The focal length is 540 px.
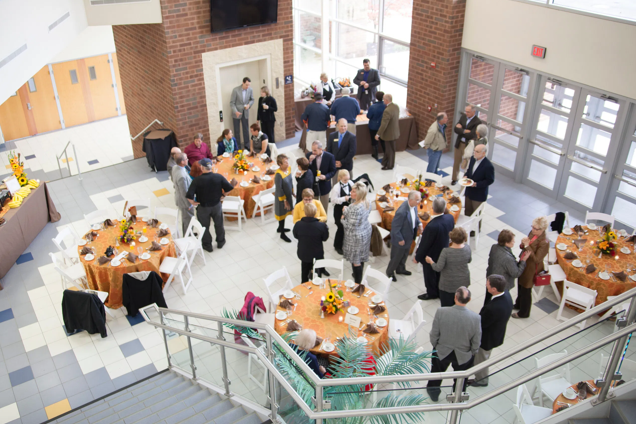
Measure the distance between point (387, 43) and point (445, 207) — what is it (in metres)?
9.38

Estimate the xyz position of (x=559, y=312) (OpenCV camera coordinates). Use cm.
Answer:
(332, 139, 753)

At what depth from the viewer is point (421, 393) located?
3.93 metres

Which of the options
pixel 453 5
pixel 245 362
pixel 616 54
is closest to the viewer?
pixel 245 362

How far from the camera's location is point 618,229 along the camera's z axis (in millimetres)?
8396

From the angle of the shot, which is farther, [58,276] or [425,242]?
[58,276]

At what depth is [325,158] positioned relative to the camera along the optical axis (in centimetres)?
903

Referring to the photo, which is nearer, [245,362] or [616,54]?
[245,362]

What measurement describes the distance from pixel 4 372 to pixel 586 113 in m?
10.1

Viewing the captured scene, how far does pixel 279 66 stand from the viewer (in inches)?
492

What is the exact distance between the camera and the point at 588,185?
10.0 m

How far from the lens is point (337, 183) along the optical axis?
8702mm

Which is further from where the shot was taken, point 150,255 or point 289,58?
point 289,58

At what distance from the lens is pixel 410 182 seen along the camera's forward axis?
957 centimetres

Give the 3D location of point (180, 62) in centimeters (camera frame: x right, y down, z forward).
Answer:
(-286, -311, 1101)

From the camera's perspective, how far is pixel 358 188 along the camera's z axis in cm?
714

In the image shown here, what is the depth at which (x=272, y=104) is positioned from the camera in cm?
1210

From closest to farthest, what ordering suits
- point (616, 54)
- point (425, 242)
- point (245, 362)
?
point (245, 362) → point (425, 242) → point (616, 54)

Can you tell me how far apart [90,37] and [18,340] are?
1206 centimetres

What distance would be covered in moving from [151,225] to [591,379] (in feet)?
22.0

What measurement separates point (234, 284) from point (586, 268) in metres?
5.10

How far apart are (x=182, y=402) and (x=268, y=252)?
3849 mm

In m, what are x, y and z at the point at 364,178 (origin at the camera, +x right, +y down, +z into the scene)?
(0.78, -0.56, 9.02)
